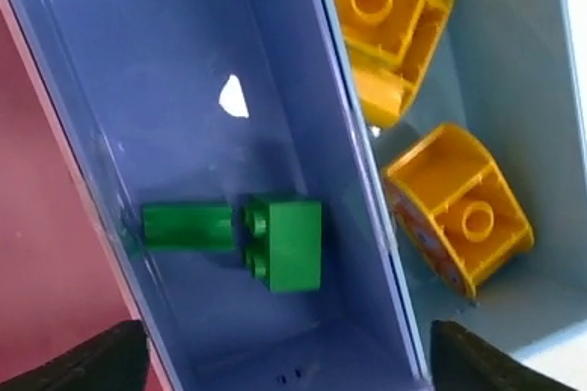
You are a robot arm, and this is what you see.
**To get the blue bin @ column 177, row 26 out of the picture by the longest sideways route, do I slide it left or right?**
right

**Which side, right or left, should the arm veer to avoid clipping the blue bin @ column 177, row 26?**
right

